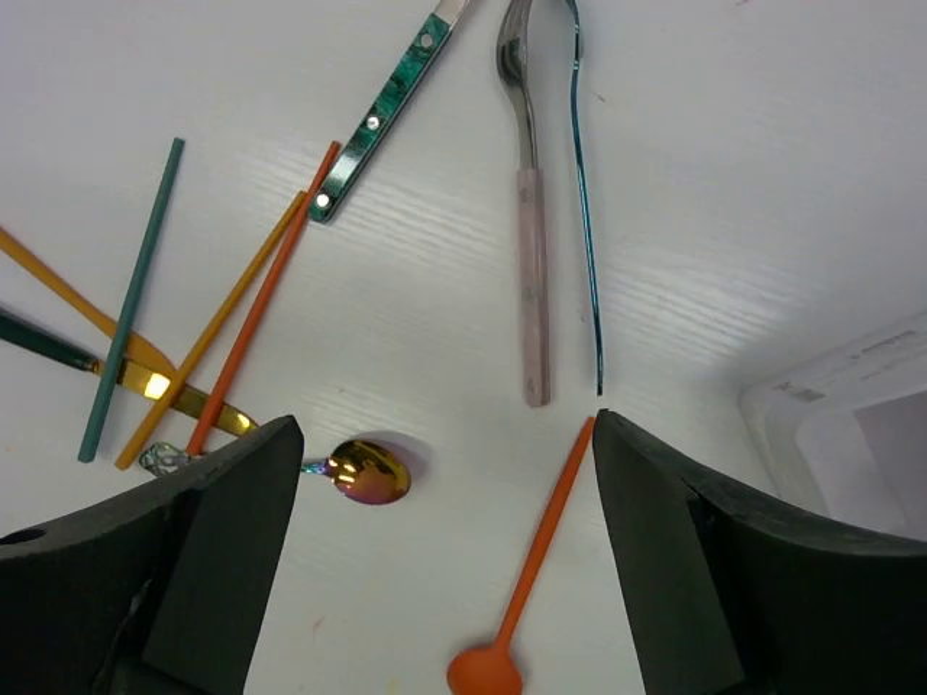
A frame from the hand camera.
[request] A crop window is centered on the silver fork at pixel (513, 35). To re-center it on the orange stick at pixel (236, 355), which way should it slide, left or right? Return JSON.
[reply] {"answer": "left"}
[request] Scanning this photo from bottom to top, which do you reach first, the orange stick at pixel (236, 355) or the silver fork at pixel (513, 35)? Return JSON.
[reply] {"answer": "the orange stick"}
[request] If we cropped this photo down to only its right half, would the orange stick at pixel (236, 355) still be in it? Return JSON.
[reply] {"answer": "no"}
